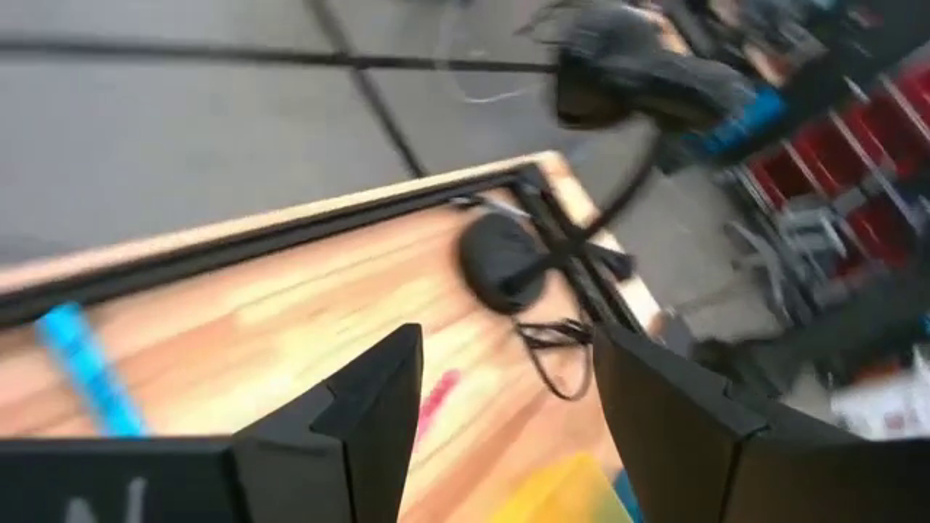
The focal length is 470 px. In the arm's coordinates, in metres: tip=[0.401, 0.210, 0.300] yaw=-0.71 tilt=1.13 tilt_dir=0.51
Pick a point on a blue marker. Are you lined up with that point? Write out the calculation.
Blue marker: at (73, 343)
Spot straight below the gripper: below the picture
Offset right in the picture: about -0.115 m
Offset up in the picture: about 0.090 m
Picture right, in the arm's axes = (cos(yaw), sin(yaw)) = (cos(-0.71), sin(-0.71)) = (0.758, -0.652)
Picture up, in the arm's axes = (-sin(yaw), cos(yaw)) = (0.652, 0.758)
Move = offset right * picture right + offset up * picture up = -0.115 * (0.758, -0.652) + 0.090 * (0.652, 0.758) = (-0.028, 0.143) m
Goal = tip + move = (0.401, 0.210) + (-0.028, 0.143) = (0.373, 0.353) m
Distance to move = sqrt((-0.028)^2 + 0.143^2) = 0.146 m
Lined up (within 0.02 m)? 0.146 >= 0.02, so no
